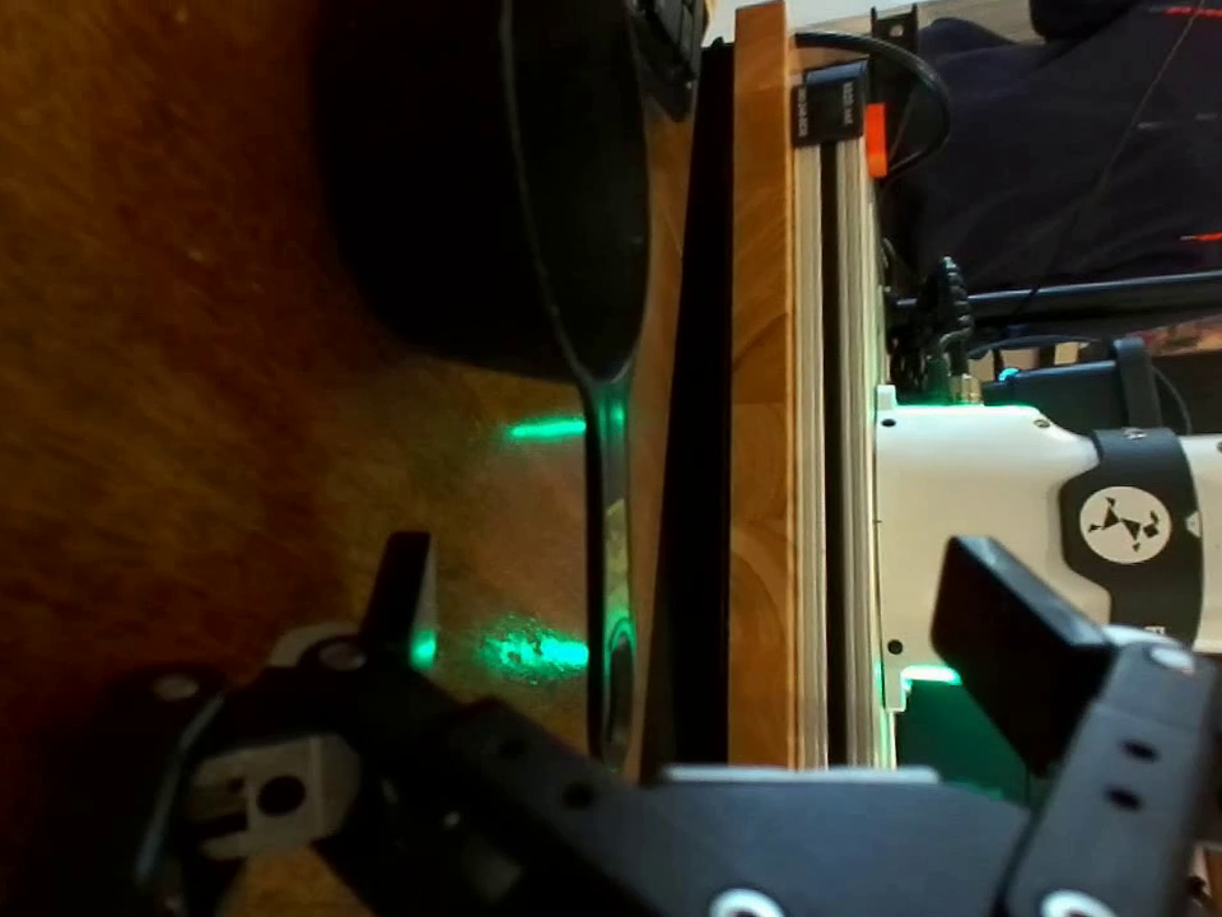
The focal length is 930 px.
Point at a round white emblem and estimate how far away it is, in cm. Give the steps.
Pixel: (1125, 524)
Endpoints: (1125, 487), (1125, 563)
Size in pixels = 563 - 487 = 76 px
True size: about 3.6 cm
Depth = focal length * true size / size in pixels = 930 * 3.6 / 76 = 44.1 cm
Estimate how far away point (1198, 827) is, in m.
0.083
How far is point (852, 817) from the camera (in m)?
0.091
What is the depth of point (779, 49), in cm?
51.3
